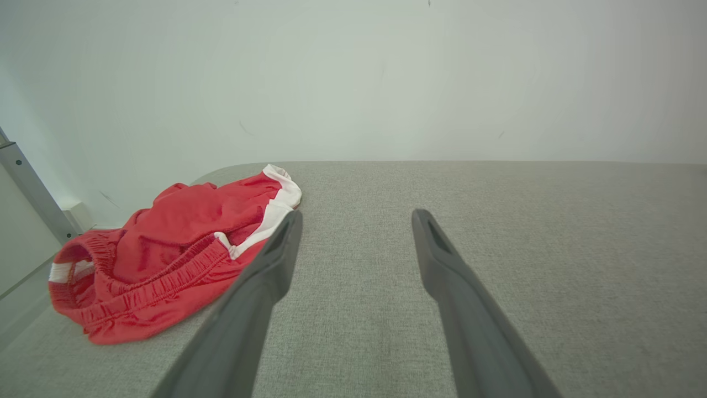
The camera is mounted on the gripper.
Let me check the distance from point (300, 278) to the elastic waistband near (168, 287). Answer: 112 millimetres
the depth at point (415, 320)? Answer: 205 millimetres
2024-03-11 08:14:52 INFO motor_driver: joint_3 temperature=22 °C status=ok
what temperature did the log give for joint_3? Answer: 22 °c
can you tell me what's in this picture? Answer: two dark gripper fingers reach over a grey textured surface, with a crumpled red and white garment on the left and a pale wall behind.
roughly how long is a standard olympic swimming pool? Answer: an olympic swimming pool is 50 metres long.
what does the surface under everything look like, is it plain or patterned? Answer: it's a grey surface with a fine, speckled, fabric-like texture.
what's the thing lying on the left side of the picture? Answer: a crumpled piece of red and white clothing
